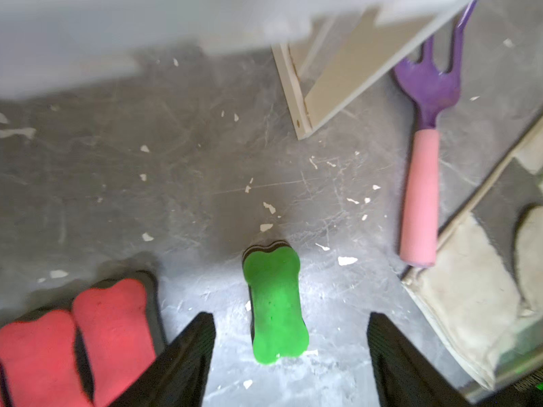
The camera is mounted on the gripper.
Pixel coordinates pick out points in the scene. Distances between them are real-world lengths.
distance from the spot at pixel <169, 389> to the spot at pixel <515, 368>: 0.314 m
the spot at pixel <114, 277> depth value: 0.161 m
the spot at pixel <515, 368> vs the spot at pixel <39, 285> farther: the spot at pixel <515, 368>
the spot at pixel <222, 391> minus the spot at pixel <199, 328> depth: 0.080 m
